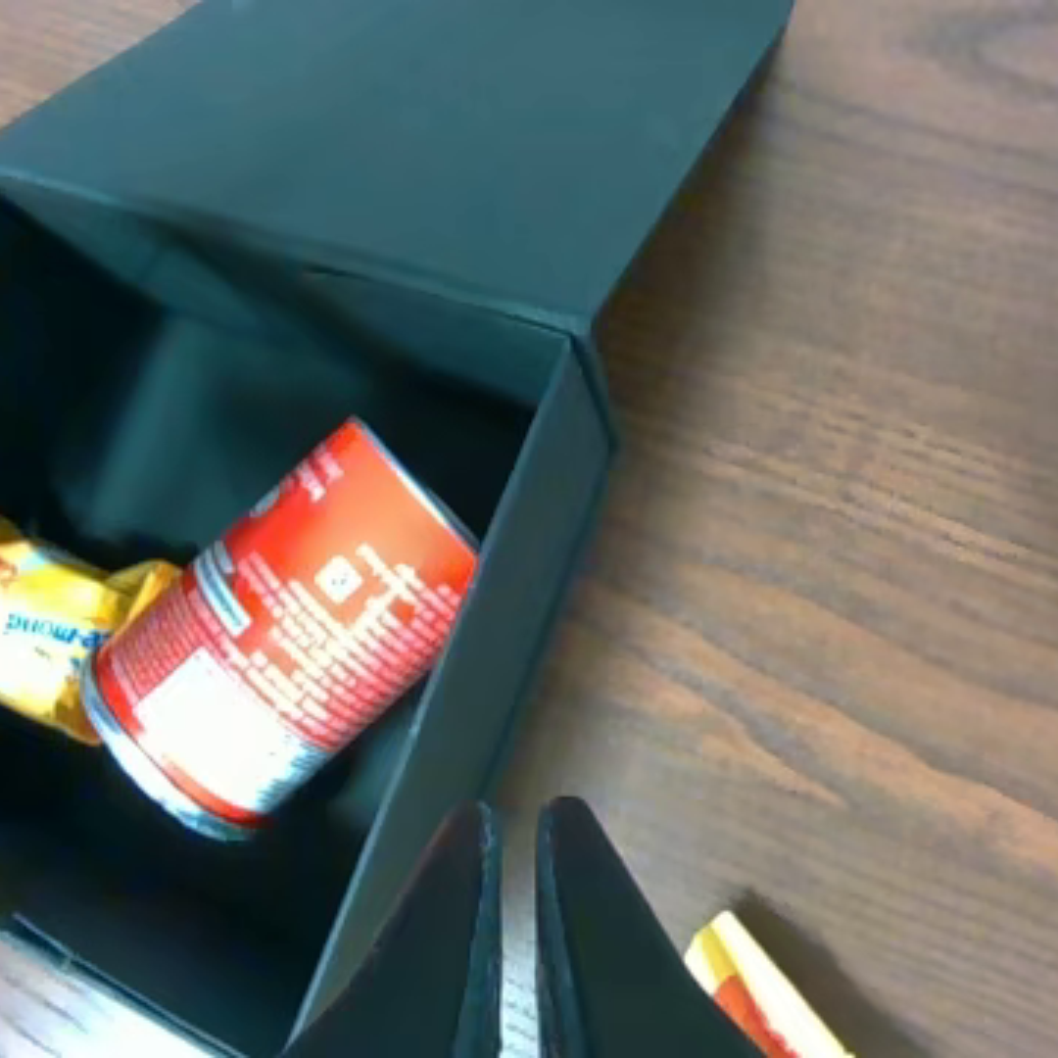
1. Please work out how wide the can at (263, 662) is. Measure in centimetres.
Around 6.2 centimetres.
